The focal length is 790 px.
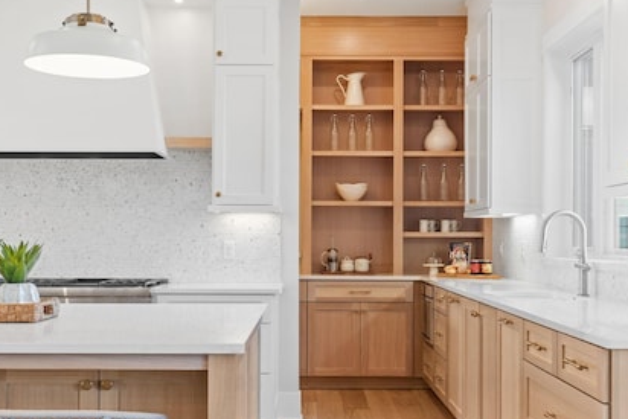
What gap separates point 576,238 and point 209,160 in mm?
2274

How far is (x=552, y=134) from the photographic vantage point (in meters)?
4.84

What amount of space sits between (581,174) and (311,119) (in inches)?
92.9

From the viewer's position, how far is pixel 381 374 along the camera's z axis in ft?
18.9

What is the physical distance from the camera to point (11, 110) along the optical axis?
4.50 m

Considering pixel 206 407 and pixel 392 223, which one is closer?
pixel 206 407

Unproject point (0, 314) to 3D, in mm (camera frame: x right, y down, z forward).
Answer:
(-1039, 348, 2568)

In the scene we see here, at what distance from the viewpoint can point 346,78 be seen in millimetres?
6357

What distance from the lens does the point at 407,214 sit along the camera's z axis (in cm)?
651

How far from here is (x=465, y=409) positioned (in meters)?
4.28

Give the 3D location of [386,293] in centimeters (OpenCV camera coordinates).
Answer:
(53, 62, 578)

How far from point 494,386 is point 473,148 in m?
2.29

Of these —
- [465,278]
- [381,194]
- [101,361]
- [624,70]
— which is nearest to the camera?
[101,361]

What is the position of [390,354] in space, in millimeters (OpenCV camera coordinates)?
(569, 1070, 5767)

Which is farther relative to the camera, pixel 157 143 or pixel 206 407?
pixel 157 143

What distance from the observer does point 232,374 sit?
2.15m

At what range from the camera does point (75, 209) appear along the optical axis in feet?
16.3

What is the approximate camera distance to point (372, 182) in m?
6.53

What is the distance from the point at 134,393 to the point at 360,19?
14.6 feet

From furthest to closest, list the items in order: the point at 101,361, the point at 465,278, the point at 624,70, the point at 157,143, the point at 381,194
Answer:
the point at 381,194, the point at 465,278, the point at 157,143, the point at 624,70, the point at 101,361

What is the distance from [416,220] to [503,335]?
9.94 feet

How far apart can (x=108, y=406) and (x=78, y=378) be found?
13 centimetres
